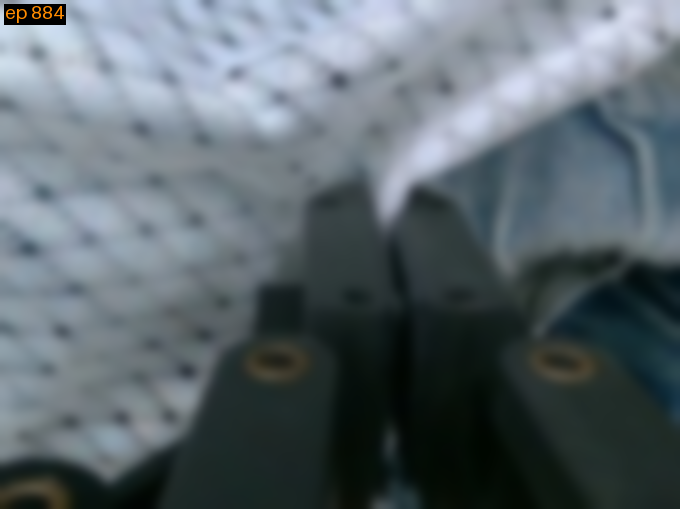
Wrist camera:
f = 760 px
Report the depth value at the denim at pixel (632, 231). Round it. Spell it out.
fourteen centimetres

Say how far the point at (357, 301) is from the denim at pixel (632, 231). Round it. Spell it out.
eight centimetres

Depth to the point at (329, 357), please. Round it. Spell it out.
eight centimetres

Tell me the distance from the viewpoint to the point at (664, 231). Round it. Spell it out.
fourteen centimetres

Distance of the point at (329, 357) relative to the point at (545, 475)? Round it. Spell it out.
two centimetres

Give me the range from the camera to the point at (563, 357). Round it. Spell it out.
eight centimetres

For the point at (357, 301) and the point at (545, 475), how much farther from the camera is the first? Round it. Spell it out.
two centimetres

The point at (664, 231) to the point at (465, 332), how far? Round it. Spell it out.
eight centimetres

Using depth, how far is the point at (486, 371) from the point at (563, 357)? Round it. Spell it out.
one centimetre

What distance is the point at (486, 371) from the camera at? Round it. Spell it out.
eight centimetres

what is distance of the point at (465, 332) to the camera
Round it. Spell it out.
eight centimetres

